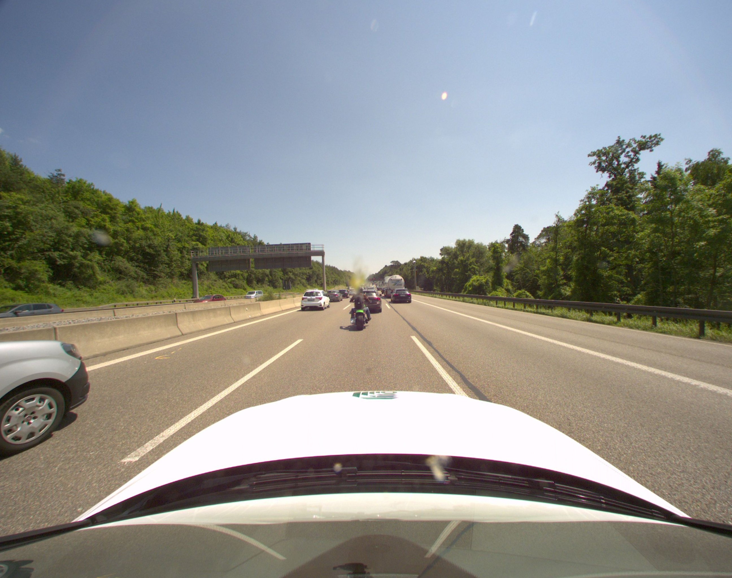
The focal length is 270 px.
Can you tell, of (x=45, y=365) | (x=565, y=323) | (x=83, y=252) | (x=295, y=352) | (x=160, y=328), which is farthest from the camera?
(x=83, y=252)

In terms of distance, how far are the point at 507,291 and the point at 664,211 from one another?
33.5 metres

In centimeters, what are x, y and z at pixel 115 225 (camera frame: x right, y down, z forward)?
(-3661, -883, 3926)

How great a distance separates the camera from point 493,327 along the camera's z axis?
403 inches

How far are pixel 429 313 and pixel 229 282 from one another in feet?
204

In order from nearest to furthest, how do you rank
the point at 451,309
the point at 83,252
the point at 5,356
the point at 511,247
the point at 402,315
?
the point at 5,356
the point at 402,315
the point at 451,309
the point at 83,252
the point at 511,247

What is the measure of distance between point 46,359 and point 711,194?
2678 cm

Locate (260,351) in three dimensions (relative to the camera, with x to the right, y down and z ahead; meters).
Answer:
(-2.83, 1.61, 7.00)

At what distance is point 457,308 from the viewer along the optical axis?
19.2 meters

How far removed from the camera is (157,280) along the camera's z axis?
4613 centimetres

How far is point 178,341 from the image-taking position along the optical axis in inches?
337

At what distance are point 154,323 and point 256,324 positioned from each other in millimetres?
4200

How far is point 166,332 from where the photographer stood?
29.2 ft

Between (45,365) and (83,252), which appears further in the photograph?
(83,252)

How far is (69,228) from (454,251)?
6263 centimetres

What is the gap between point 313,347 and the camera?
23.9ft

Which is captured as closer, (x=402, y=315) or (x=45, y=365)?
(x=45, y=365)

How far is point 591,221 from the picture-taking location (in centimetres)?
2385

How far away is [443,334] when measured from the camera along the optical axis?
8.84 m

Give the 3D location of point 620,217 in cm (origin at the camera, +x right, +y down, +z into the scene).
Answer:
(2224, -614, 2443)

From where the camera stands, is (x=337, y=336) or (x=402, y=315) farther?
(x=402, y=315)

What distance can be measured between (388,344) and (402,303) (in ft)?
66.4

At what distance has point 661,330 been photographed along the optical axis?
875 cm
